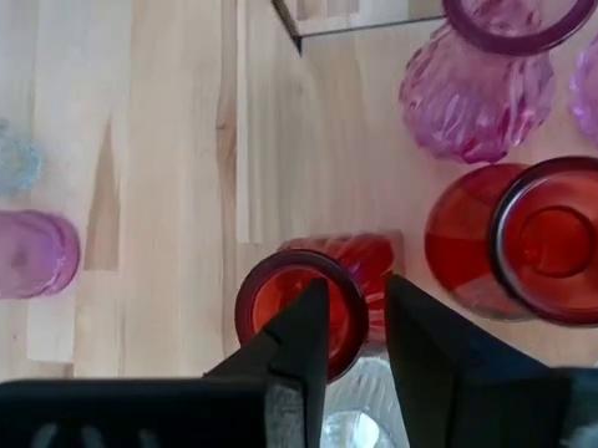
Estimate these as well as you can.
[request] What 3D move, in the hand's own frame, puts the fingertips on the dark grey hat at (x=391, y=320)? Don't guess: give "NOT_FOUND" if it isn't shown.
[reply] NOT_FOUND
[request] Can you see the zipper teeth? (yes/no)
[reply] No.
